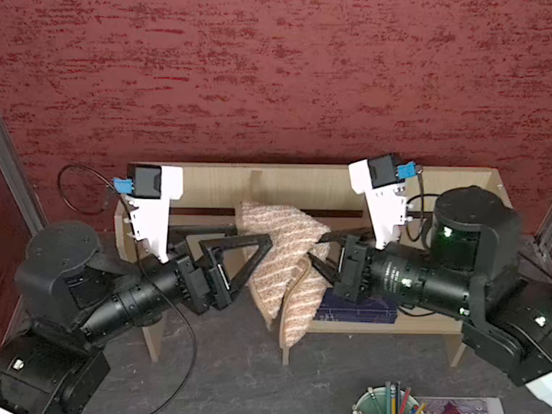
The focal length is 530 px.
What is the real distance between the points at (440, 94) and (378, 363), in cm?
52.3
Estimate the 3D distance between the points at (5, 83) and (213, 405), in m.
0.712
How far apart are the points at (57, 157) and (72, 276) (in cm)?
79.0
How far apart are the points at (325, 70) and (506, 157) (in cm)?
44.2
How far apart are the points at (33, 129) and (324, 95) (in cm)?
58.2
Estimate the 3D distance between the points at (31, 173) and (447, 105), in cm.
87.0
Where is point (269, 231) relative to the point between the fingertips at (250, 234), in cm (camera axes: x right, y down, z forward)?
2.0, -0.5, 1.2
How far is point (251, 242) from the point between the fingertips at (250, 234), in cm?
4.9
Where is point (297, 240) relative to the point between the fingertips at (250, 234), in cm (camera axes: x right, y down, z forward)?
5.0, 0.7, -0.8
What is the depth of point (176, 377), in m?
1.001
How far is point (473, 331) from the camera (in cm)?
46.5
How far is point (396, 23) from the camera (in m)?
0.884
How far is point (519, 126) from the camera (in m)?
1.044
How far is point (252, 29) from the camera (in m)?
0.892
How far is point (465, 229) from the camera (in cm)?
43.4
